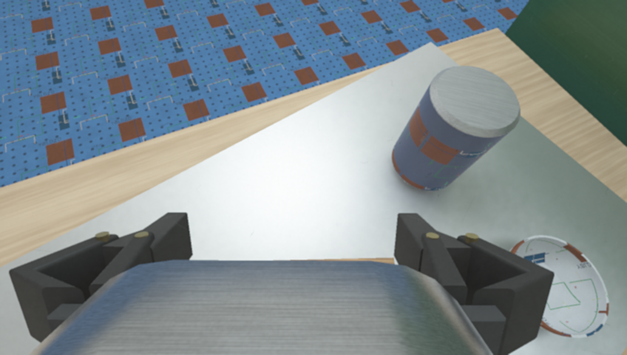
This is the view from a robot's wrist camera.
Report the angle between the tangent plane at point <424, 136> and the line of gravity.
0°.
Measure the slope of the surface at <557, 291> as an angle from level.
0°.
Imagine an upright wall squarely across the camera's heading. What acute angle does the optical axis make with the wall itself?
27°.
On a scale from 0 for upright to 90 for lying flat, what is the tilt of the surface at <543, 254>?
45°.
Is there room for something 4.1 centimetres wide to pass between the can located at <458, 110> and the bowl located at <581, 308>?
Yes.
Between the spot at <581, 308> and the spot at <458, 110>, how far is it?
21.5 centimetres.
